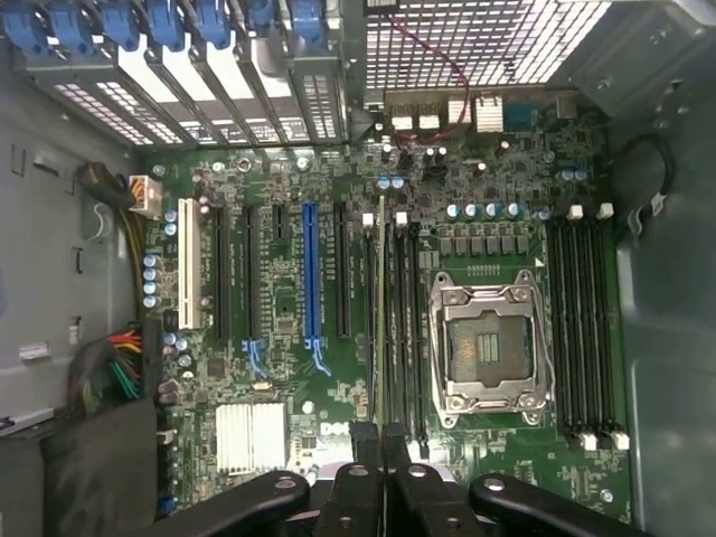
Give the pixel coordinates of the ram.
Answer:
(380, 312)

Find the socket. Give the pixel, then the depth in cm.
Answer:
(487,341), 29.3 cm

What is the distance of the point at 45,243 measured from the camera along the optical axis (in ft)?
0.718

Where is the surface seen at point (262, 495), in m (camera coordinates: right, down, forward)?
(-0.019, 0.044, 0.087)

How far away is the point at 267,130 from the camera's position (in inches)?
11.07

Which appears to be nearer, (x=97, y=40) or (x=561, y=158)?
(x=97, y=40)

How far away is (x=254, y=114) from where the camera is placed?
0.842 feet

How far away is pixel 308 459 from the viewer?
0.957ft

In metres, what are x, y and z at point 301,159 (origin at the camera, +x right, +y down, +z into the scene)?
(-0.039, -0.079, 0.306)

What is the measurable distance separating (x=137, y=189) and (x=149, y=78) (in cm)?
8.5

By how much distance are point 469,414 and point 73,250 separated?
0.260 m

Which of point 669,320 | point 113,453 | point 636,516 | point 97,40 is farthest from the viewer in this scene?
point 636,516

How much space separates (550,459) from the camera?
29.1 centimetres

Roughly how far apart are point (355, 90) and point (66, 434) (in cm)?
23.5

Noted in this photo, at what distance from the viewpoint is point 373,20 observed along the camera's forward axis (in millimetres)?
201

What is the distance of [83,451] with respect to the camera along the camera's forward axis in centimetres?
20.3

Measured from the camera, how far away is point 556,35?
217 millimetres

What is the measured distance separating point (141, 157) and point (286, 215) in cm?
11.2

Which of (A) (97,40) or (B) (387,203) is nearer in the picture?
(A) (97,40)
